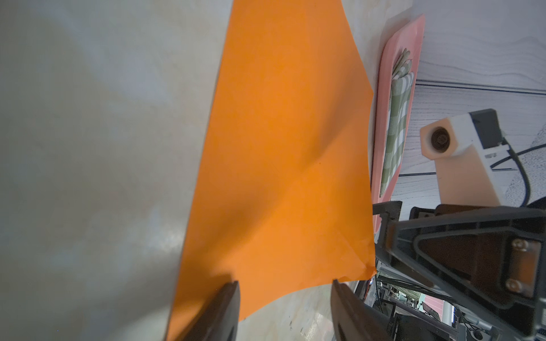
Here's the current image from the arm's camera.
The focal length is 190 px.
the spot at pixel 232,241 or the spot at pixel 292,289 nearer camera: the spot at pixel 232,241
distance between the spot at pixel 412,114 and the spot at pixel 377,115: 0.24 m
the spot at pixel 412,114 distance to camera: 0.40 m
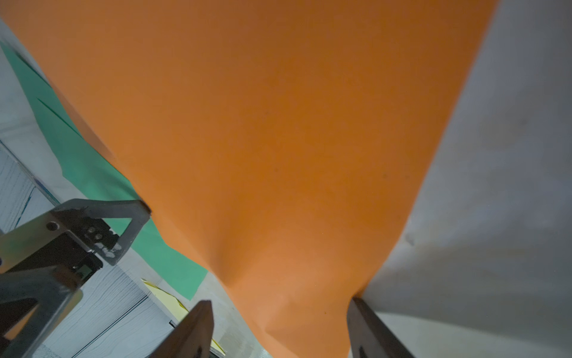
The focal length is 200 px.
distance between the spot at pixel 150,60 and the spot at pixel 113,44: 0.02 m
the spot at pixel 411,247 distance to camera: 0.06 m
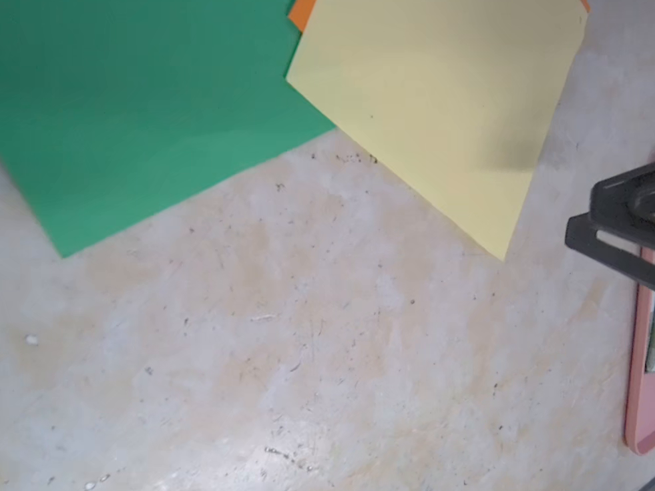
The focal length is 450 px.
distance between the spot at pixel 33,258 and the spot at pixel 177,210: 0.06 m
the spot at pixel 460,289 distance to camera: 0.30 m
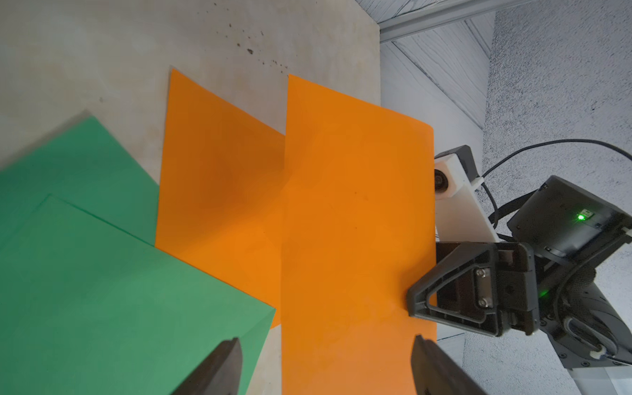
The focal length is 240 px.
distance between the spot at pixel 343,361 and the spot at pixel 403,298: 0.05 m
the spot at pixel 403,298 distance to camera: 0.15 m
